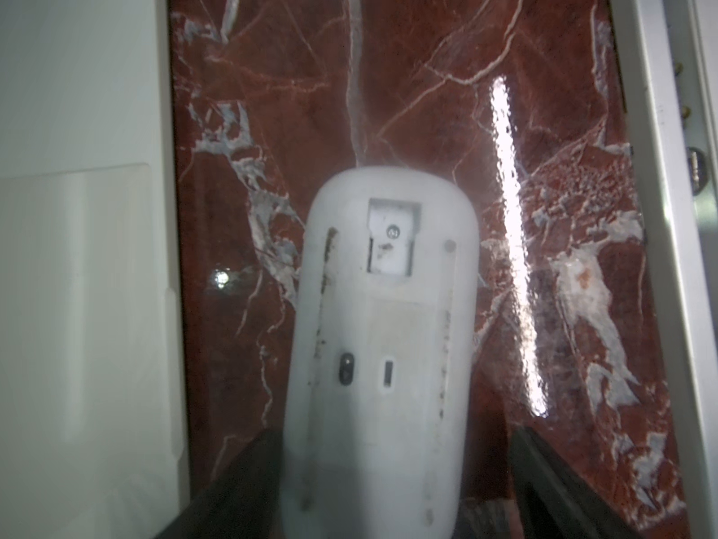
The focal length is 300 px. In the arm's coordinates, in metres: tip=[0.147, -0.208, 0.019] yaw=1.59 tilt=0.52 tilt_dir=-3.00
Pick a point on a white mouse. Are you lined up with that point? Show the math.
White mouse: at (378, 382)
Spot straight below the gripper: (395, 437)
Gap right in the image ≈ -0.004 m
Gap up in the image ≈ 0.021 m
Image right, in the arm's axes = (cos(yaw), sin(yaw)) = (cos(1.59), sin(1.59)) = (-0.019, 1.000)
Image up, in the arm's axes = (-sin(yaw), cos(yaw)) = (-1.000, -0.019)
Move = gap right * image right + gap up * image up = -0.004 * (-0.019, 1.000) + 0.021 * (-1.000, -0.019) = (-0.021, -0.004) m
Goal = tip + move = (0.147, -0.208) + (-0.021, -0.004) = (0.126, -0.212) m
Length of the move = sqrt((-0.021)^2 + (-0.004)^2) = 0.021 m
Lined up (within 0.02 m)? 0.021 >= 0.02, so no
